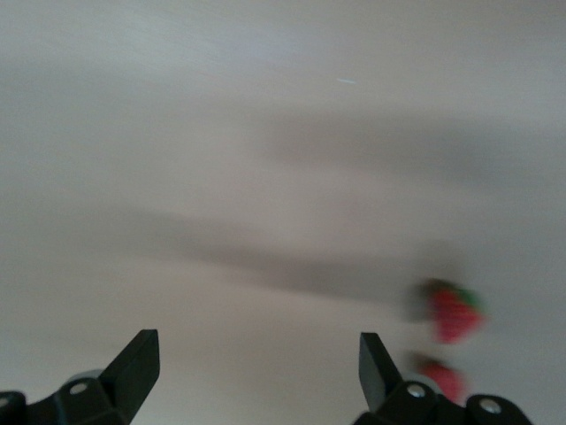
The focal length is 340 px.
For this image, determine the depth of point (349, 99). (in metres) 0.206 metres.
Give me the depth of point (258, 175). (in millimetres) I'd estimate 227 millimetres.
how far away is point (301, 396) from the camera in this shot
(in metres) About 0.293 metres.
